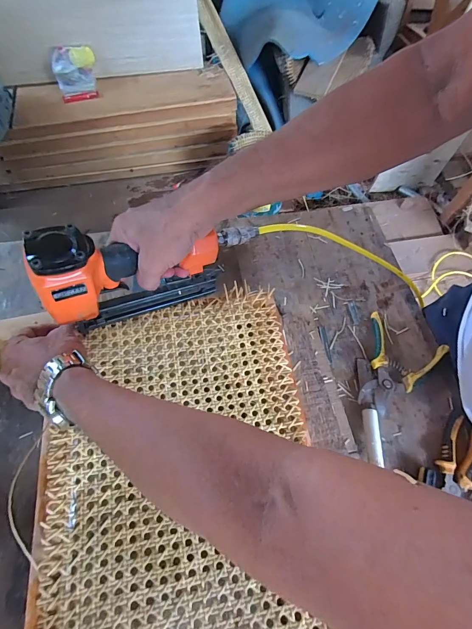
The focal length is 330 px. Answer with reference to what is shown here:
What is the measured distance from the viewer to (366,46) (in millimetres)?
1705

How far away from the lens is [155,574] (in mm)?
335

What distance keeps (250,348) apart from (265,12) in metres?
1.985

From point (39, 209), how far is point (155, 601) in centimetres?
174.9

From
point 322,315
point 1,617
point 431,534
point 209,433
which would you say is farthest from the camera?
point 322,315

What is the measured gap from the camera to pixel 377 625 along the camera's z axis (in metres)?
0.133

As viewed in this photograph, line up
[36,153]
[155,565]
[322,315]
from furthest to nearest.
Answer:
1. [36,153]
2. [322,315]
3. [155,565]

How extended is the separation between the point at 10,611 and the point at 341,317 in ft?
2.081

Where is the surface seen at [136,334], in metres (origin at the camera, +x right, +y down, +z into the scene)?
(-0.136, 0.027, 0.452)

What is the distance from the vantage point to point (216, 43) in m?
1.701

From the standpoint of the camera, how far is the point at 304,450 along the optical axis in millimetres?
214

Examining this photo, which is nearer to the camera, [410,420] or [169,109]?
[410,420]

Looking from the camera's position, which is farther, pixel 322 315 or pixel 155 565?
pixel 322 315

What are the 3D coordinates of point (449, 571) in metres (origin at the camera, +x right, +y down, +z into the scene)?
(0.077, 0.093, 0.120)

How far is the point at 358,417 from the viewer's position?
0.538 meters

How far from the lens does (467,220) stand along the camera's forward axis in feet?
5.137

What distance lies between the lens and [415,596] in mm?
125

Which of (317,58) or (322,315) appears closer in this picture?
(322,315)

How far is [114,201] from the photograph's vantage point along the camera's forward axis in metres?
1.731

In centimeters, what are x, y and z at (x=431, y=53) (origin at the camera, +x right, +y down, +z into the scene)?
(14.9, -19.9, 25.3)

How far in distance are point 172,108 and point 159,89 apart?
0.554 ft

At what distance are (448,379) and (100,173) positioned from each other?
181.8 cm

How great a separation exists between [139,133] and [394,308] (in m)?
1.555
